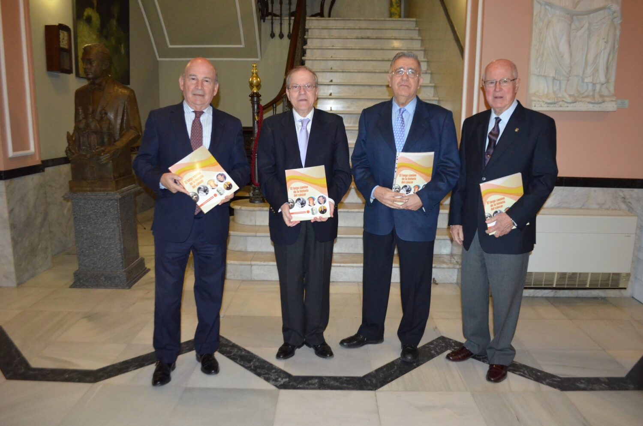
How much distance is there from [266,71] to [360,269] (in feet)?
15.7

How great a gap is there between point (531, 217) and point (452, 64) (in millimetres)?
2995

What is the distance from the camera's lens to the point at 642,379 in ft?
8.48

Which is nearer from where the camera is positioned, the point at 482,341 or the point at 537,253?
the point at 482,341

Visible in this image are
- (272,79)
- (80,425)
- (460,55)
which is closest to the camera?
(80,425)

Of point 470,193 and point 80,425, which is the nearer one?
point 80,425

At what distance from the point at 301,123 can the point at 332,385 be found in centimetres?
143

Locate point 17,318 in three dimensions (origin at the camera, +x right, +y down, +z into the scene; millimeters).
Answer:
(-2186, 757, 3402)

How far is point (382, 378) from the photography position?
2.63 metres

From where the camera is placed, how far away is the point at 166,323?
2.54 m

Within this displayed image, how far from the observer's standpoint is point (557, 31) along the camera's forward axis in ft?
11.7

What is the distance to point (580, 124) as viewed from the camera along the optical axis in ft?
12.5

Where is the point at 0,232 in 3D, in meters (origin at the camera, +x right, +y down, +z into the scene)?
(-2.68, 0.16, 3.95)

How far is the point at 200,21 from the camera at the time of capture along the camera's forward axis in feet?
23.4

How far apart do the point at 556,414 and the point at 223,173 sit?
2030mm

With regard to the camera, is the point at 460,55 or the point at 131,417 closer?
the point at 131,417

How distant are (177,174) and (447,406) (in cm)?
178

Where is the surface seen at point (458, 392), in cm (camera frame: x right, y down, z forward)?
(72, 95, 250)

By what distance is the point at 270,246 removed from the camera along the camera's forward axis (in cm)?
450

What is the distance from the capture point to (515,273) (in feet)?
8.35

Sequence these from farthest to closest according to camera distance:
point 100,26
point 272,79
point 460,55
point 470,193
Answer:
point 272,79 → point 100,26 → point 460,55 → point 470,193

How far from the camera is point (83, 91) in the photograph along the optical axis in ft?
12.8

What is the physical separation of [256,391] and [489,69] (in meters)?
2.07
